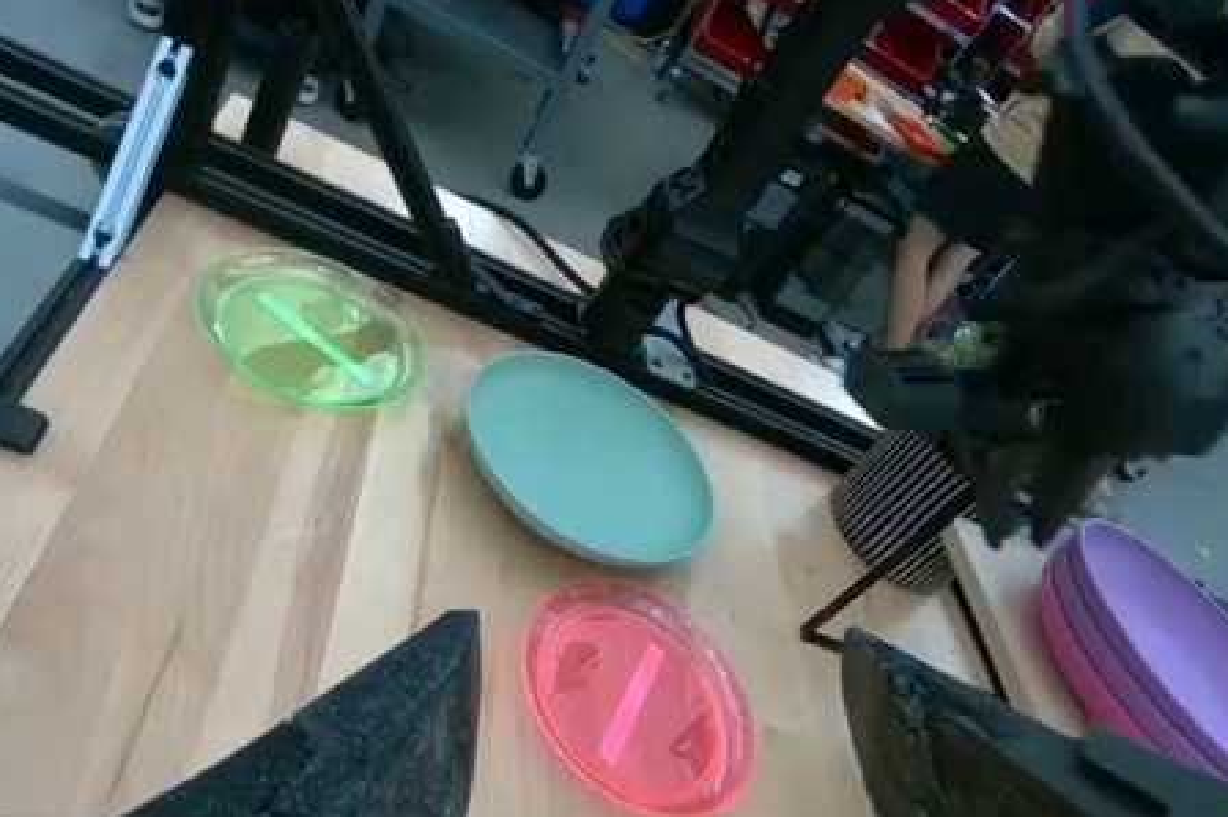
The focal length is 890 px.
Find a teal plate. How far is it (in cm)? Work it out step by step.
Position in the image: (593, 467)
Endpoints: (489, 362), (683, 556)
Size in pixels = √((683 − 489)² + (556 − 362)²) = 274 px
Actual size ≈ 19.1 cm
Distance from the camera = focal length × actual size / size in pixels = 890 × 19.1 / 274 = 62.0 cm
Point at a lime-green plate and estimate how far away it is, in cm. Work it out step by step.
Position in the image: (305, 324)
Endpoints: (198, 288), (419, 371)
Size in pixels = √((419 − 198)² + (371 − 288)²) = 236 px
Actual size ≈ 15.3 cm
Distance from the camera = focal length × actual size / size in pixels = 890 × 15.3 / 236 = 57.7 cm
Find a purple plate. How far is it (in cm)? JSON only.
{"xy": [1207, 675], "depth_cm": 51.4}
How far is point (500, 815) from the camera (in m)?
0.437
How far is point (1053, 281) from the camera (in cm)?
36.0
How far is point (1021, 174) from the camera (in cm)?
264.1
